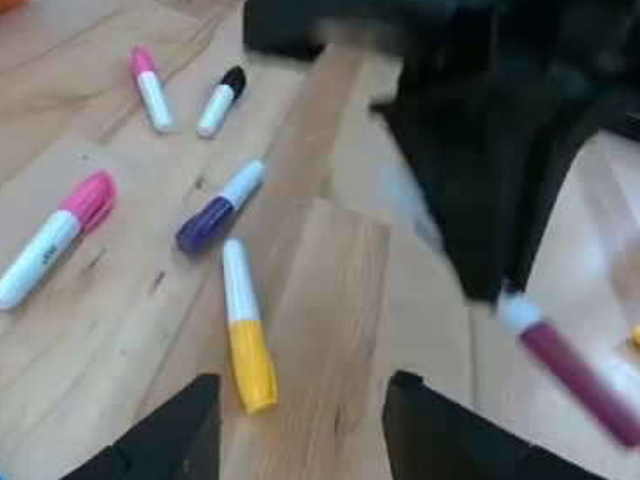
(1) Is the separation between the pink-capped marker at <150, 84> and the tool tip below 10 centimeters? Return JSON.
Solution: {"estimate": false}
(2) Is the separation between the blue-capped marker at <203, 227> and the tool tip below 10 centimeters? Return JSON.
Solution: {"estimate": false}
